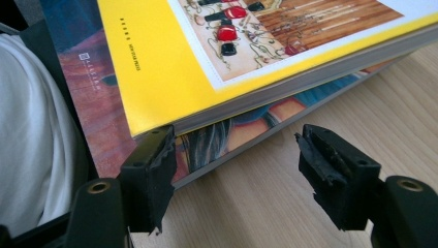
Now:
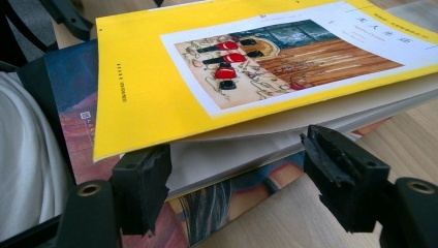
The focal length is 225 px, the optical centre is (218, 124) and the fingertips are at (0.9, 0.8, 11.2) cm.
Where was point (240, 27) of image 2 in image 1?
out of view
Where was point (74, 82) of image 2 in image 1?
[71, 25]
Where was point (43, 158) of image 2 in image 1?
[51, 112]
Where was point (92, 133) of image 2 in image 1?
[91, 73]
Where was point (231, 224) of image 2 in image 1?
[231, 162]
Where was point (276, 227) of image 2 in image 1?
[277, 171]
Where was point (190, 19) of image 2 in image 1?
out of view
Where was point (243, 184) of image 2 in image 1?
[242, 119]
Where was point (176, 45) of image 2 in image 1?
out of view
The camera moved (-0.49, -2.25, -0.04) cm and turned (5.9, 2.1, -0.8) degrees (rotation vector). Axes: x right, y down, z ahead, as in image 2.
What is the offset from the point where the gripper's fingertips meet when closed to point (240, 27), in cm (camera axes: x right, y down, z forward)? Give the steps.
Same point in image 1: out of view, so can't triangulate
Estimated depth ≈ 16.6 cm
Right of the camera = (x − centre x) × depth ÷ focal length = (240 − 218) × 16.6 ÷ 225 = 1.6 cm
Down from the camera = (y − centre y) × depth ÷ focal length = (27 − 124) × 16.6 ÷ 225 = -7.2 cm
From the fingertips = (right, down, depth) − fingertips = (1.6, -7.2, 16.6) − (0.9, 0.8, 11.2) = (0.7, -8.0, 5.4) cm
Between the fingers? no
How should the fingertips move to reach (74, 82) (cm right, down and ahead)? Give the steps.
Same point in image 1: (71, 25)
Lens distortion: small
With the camera's turn undone = (71, 25) rotated by (-5.9, -2.1, 0.8) degrees = (66, 47)
Parallax in y = 47 − 82 = -35 px
Pixels from centre = 47 − 124 = -77 px
Depth = (focal length × move down − pixels from centre × move ahead) ÷ parallax = (225 × (-2.25) − (-77) × (-0.04)) ÷ (-35) = (-506.25 − 3.08) ÷ (-35) = -509.33 ÷ (-35) = 14.6 cm
Right of the camera = (x − centre x) × depth ÷ focal length = (74 − 218) × 14.6 ÷ 225 = -9.3 cm
Down from the camera = (y − centre y) × depth ÷ focal length = (82 − 124) × 14.6 ÷ 225 = -2.7 cm
From the fingertips = (right, down, depth) − fingertips = (-9.3, -2.7, 14.6) − (0.9, 0.8, 11.2) = (-10.2, -3.5, 3.4) cm
Between the fingers? no
